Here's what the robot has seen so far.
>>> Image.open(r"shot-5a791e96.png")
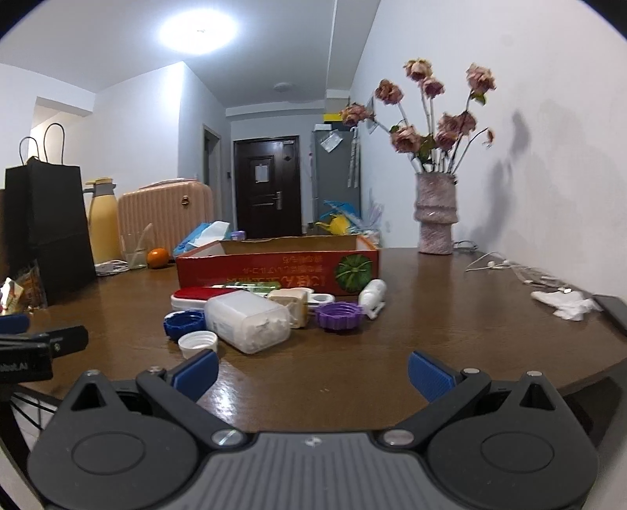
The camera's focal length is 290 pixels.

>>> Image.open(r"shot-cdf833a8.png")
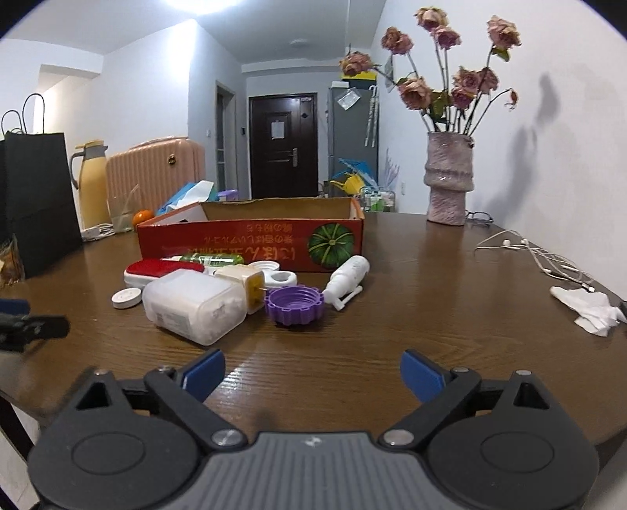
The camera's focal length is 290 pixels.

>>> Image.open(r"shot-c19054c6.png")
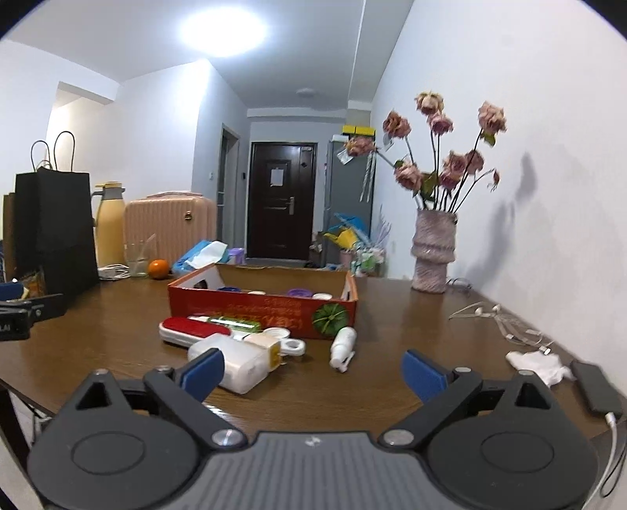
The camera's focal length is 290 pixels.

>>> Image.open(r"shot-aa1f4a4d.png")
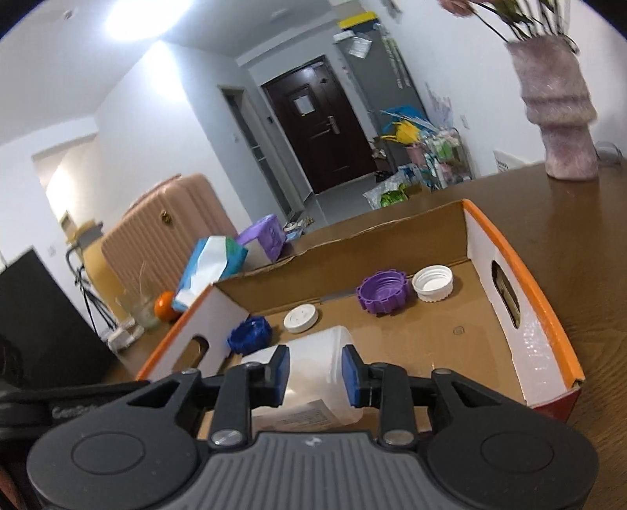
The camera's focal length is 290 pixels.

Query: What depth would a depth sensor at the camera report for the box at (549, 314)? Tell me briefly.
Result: The depth is 106 millimeters.
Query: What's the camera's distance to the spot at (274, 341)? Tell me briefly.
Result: 322 millimeters.
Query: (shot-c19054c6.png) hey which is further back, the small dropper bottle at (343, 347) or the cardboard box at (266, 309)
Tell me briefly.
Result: The cardboard box is further.
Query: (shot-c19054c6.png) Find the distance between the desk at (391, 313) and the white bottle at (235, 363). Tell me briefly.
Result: About 399 millimeters apart.
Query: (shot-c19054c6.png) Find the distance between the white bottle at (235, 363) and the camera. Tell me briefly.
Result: Its depth is about 313 millimeters.
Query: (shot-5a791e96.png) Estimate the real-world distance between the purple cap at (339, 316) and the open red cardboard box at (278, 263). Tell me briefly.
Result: Straight line: 157 millimeters.
